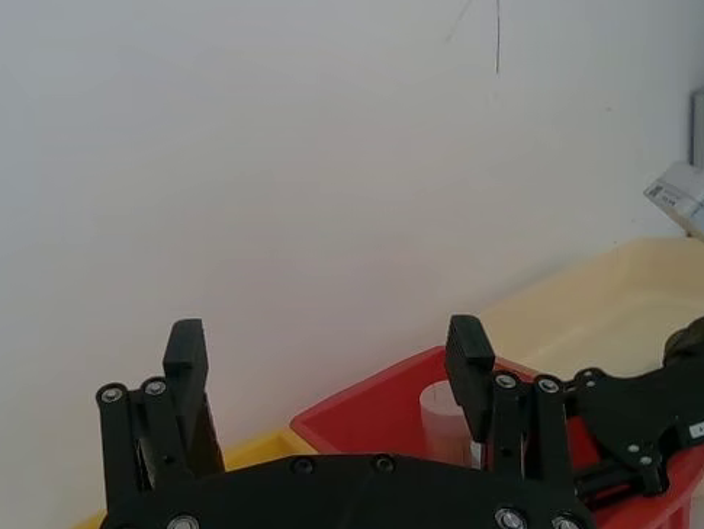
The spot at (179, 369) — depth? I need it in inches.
about 6.0 inches

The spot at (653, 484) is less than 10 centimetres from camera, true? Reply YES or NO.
NO

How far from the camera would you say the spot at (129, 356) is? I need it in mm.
about 454 millimetres

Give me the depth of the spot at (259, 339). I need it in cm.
about 52.2 centimetres

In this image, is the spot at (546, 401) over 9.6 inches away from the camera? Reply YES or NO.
NO

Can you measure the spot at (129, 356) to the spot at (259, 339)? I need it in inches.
about 4.6 inches

